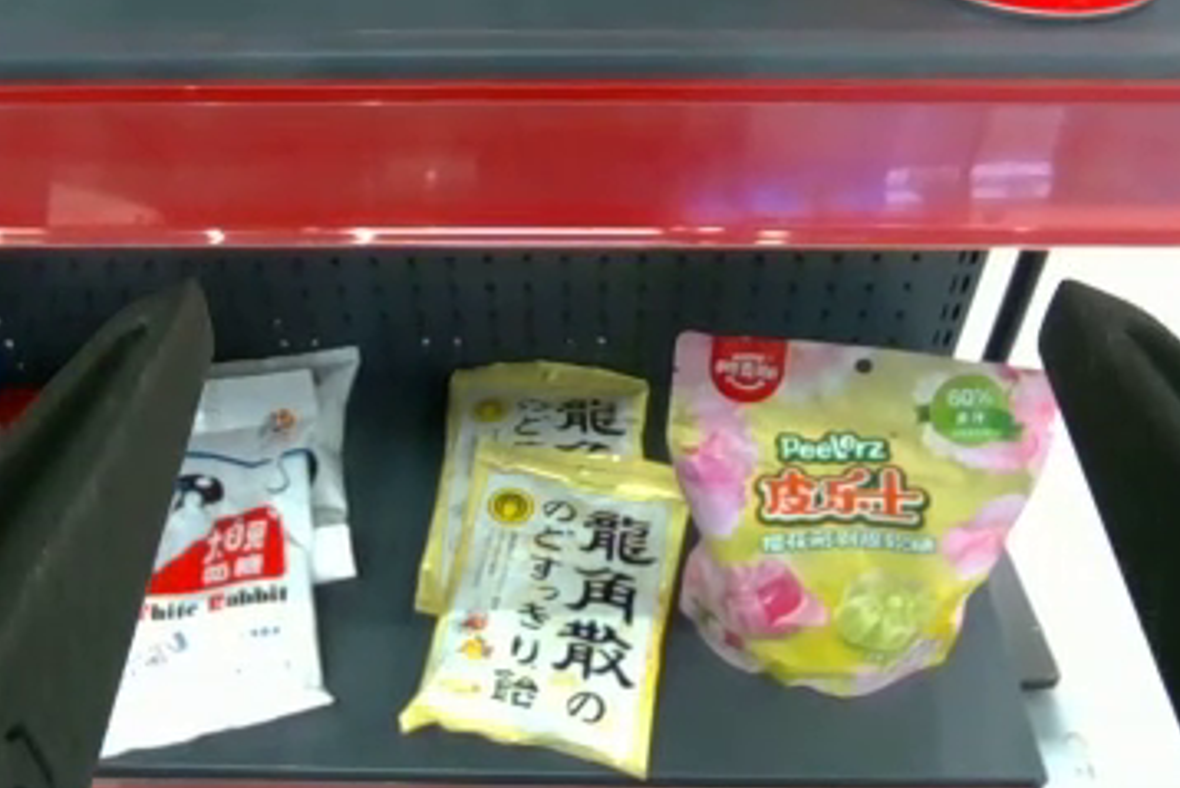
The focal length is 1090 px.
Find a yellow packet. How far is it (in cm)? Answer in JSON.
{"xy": [548, 572], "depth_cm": 62.9}
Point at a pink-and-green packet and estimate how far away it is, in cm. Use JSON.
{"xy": [845, 539], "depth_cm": 54.5}
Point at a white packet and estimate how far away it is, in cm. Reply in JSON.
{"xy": [229, 585], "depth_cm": 61.2}
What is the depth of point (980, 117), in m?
0.256
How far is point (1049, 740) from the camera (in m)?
1.173
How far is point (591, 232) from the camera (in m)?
0.263
